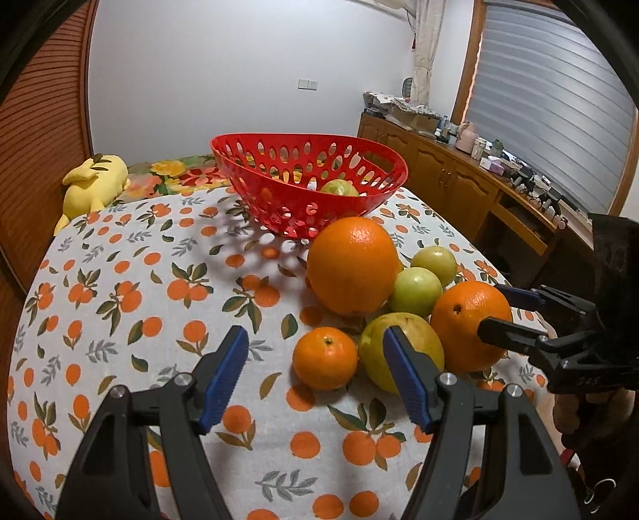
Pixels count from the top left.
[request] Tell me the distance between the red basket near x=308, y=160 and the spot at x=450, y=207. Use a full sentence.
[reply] The distance of the red basket near x=308, y=160 from the spot at x=450, y=207 is about 1.37 meters.
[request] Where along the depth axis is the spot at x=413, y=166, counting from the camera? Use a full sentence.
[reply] The camera's distance to the spot at x=413, y=166 comes out to 1.64 meters.
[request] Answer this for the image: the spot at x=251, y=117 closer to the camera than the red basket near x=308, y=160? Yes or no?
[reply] no
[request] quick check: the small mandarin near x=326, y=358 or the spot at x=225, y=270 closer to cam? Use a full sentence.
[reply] Measured from the camera, the closer of the small mandarin near x=326, y=358 and the spot at x=225, y=270 is the small mandarin near x=326, y=358.
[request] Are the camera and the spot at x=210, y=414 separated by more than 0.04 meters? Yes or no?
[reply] yes
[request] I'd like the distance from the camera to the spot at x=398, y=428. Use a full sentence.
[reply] The spot at x=398, y=428 has a depth from the camera of 0.15 meters.
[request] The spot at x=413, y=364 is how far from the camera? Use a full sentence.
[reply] Measured from the camera, the spot at x=413, y=364 is 0.08 meters away.
